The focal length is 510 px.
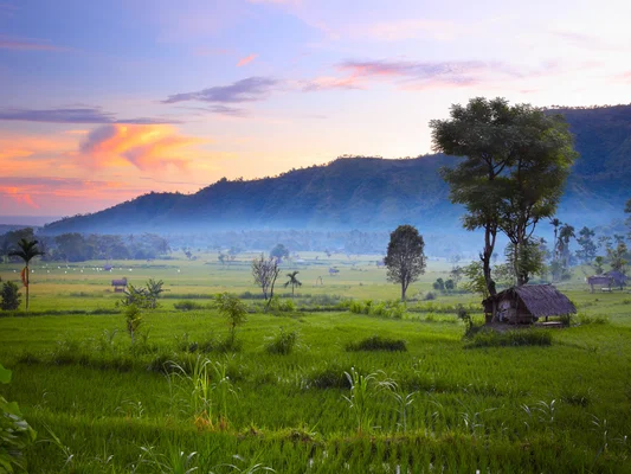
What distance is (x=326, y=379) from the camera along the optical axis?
34.6 feet

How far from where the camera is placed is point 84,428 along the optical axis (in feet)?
20.5

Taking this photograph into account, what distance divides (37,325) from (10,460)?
26.4 meters

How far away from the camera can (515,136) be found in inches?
1083

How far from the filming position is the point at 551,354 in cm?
1525

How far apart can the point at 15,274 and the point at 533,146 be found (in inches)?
2894

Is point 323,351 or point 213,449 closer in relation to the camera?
point 213,449

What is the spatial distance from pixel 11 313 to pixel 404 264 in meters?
41.7

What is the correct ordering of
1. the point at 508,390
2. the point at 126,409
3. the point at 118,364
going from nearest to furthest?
the point at 126,409
the point at 508,390
the point at 118,364

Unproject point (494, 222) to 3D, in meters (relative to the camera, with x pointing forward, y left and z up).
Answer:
(29.35, -10.13, 0.83)

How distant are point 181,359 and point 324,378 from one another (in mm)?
3532

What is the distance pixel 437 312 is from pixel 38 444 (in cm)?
3672

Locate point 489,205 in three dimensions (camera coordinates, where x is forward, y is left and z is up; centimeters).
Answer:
(2749, -924, 166)

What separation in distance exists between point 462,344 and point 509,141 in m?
13.9

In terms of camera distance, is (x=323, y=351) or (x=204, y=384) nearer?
(x=204, y=384)

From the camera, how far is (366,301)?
37.8m

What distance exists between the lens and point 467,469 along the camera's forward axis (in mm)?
5144

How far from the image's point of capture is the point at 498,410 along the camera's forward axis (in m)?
8.18

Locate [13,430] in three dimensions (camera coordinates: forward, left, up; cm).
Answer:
(282, 167, -107)

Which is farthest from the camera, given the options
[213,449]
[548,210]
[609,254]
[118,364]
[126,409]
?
[609,254]

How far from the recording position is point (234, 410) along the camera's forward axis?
26.1ft

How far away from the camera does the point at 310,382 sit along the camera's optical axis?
10476 mm
